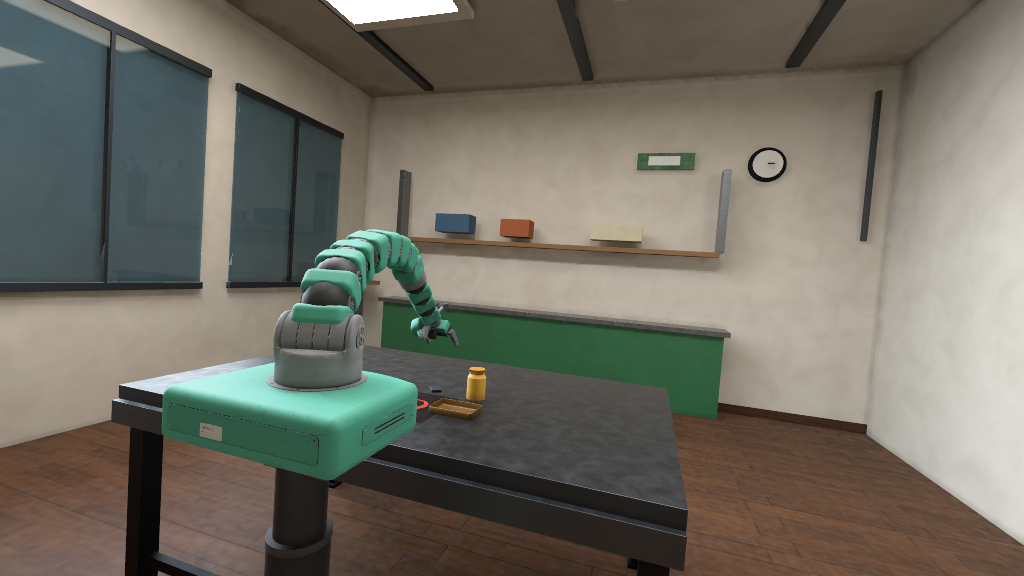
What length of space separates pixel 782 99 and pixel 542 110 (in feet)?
8.353

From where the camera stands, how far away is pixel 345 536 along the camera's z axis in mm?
2101

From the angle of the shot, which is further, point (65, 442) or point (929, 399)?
point (929, 399)

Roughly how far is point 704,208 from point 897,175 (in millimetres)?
1694

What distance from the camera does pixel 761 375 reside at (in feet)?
14.802

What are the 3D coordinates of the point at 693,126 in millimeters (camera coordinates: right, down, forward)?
(1981, -1763, 4673)

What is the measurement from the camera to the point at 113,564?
5.934 ft

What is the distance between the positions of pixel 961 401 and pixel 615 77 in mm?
4143

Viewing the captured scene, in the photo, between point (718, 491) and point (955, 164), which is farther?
point (955, 164)

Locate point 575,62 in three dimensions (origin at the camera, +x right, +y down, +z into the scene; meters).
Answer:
(0.670, -2.380, 4.518)

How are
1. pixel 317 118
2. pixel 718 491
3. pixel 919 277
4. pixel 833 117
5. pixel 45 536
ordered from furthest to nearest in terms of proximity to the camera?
pixel 317 118
pixel 833 117
pixel 919 277
pixel 718 491
pixel 45 536

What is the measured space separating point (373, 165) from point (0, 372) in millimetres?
4122

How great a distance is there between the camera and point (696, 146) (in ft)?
15.312

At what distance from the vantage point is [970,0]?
3.169m

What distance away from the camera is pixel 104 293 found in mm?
3174

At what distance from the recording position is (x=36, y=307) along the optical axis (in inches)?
111.27

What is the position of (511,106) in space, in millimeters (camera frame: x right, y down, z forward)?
(-6, -2245, 5296)

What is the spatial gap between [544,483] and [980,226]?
384.1 cm

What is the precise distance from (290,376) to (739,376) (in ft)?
15.729

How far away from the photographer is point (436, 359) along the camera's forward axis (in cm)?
232.2

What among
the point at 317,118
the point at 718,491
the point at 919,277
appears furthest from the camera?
the point at 317,118

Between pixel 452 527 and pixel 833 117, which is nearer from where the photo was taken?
pixel 452 527

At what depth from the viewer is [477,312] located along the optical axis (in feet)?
16.834
